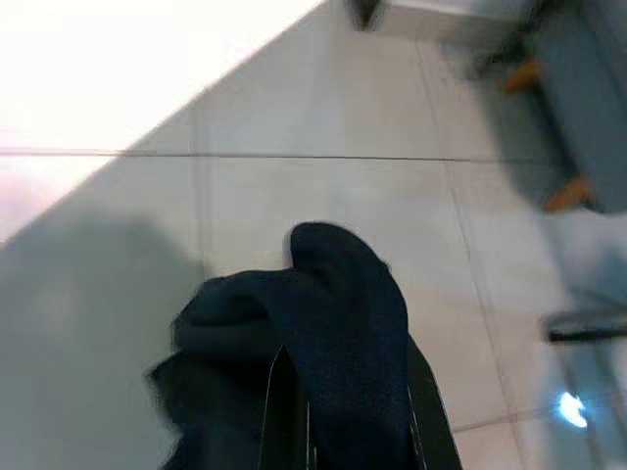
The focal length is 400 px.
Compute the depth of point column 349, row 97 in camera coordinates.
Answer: 94.0 centimetres
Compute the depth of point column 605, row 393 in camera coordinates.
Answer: 89.8 centimetres
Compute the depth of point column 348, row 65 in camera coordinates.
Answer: 97.1 centimetres
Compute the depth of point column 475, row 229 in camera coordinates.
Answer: 92.8 centimetres
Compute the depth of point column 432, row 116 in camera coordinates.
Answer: 100.1 centimetres
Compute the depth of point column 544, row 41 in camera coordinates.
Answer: 89.6 centimetres
